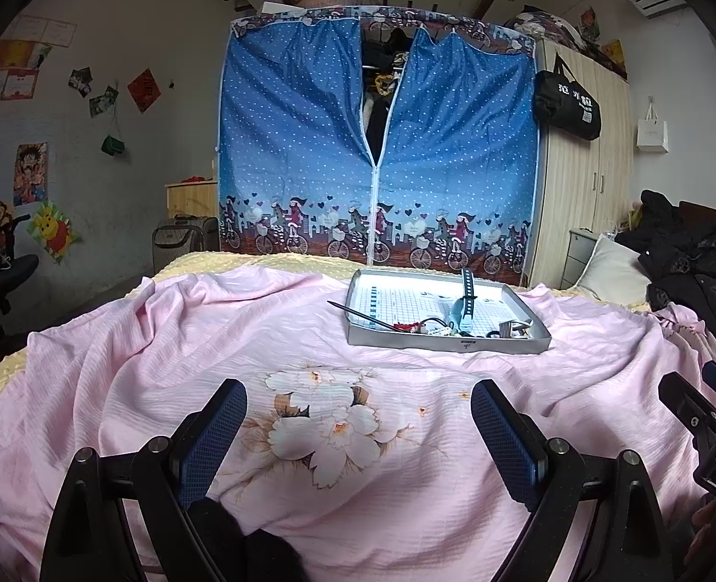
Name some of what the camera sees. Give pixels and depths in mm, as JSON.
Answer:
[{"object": "pale blue watch", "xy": [463, 308], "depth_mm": 468}, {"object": "thin dark stick", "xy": [362, 315], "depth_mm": 465}, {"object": "blue fabric wardrobe", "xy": [379, 168], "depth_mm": 1199}, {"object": "shallow silver tray", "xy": [446, 343], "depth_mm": 427}]

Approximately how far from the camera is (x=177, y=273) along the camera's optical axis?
2.059 ft

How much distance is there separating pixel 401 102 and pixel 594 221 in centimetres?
118.7

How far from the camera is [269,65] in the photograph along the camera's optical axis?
1.07 meters

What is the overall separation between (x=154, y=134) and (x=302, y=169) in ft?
6.01

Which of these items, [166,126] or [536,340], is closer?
[536,340]

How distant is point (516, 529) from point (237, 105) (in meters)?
1.63

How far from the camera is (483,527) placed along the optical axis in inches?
6.13

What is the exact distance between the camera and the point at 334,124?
3.778ft

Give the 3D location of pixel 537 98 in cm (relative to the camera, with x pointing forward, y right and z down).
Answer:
(97.1, 83.2, -90.0)

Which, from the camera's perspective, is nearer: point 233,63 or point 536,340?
point 536,340

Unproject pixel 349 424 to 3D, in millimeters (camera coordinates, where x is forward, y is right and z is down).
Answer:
(233, -7, 112)

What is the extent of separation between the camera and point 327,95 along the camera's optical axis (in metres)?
1.09

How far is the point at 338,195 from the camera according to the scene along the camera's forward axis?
1243mm

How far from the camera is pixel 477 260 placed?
129.2 centimetres

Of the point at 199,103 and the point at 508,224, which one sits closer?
the point at 508,224

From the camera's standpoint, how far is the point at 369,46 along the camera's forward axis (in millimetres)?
1052

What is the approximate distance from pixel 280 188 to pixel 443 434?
1.26m
